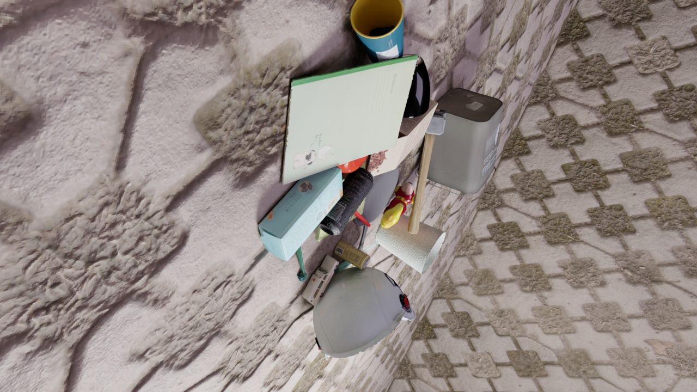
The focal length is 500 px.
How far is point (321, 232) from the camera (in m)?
1.025
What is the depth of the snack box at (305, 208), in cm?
85.1
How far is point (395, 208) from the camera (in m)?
1.291
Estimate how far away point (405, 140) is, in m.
0.983
